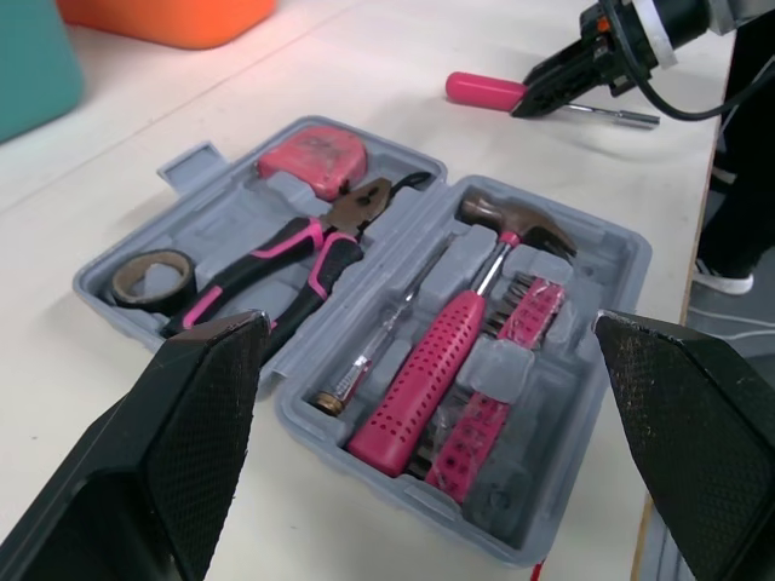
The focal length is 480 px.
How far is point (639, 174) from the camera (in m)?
0.359
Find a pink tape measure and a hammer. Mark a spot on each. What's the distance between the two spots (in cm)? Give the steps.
Pink tape measure: pixel (316, 156), depth ≈ 31.6 cm
Hammer: pixel (436, 364), depth ≈ 22.1 cm
Offset in the image plane ≈ 14.2 cm
Depth offset = 31.6 − 22.1 = 9.5 cm
Straight-line distance = √(offset in the image plane² + depth offset²) = √(14.2² + 9.5²) = 17.1 cm
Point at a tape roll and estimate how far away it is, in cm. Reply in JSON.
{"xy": [150, 275], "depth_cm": 25.8}
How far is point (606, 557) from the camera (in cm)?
18.9
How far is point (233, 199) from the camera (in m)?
0.304
